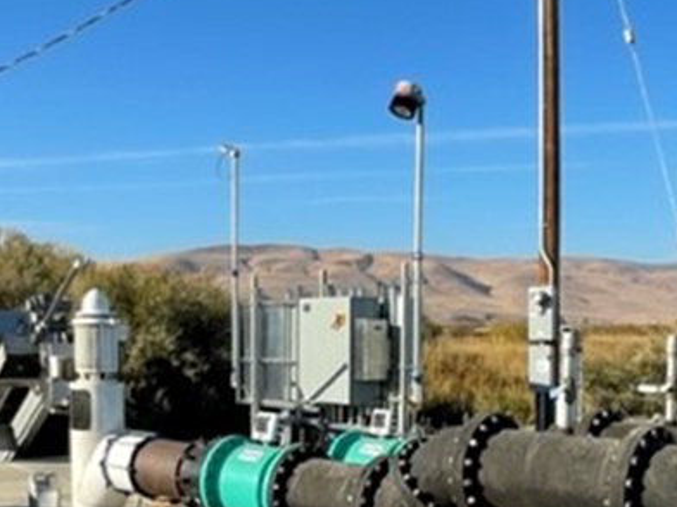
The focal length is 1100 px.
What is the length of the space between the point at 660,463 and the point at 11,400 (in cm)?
913

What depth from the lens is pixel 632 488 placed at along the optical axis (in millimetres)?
5014

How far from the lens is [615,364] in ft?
68.1

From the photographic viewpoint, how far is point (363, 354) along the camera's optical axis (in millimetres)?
11480

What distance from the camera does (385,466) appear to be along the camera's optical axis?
19.9 feet

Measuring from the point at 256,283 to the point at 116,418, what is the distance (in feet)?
15.2

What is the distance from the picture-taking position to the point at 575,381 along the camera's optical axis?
874cm

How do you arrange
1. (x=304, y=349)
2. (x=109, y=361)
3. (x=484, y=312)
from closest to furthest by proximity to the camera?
(x=109, y=361)
(x=304, y=349)
(x=484, y=312)

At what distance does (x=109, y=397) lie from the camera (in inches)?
323

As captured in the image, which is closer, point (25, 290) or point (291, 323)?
point (291, 323)

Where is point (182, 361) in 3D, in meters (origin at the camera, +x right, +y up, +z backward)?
(-2.31, -1.59, -16.06)

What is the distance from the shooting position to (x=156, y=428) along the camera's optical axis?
15.3 metres

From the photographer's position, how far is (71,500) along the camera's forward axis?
8566mm

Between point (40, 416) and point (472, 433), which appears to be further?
point (40, 416)

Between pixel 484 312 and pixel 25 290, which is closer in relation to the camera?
pixel 25 290

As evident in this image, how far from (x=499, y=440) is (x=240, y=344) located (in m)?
8.57

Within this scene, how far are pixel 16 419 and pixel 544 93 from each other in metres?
6.66

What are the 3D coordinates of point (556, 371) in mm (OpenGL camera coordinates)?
(1632, -893, -8356)

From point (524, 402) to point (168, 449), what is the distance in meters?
11.6

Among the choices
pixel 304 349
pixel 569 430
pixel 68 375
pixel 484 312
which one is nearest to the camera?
pixel 569 430

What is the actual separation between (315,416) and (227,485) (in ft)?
17.2

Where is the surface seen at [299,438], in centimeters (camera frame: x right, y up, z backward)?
(-40, -190, -1118)

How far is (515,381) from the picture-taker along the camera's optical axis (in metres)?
20.2
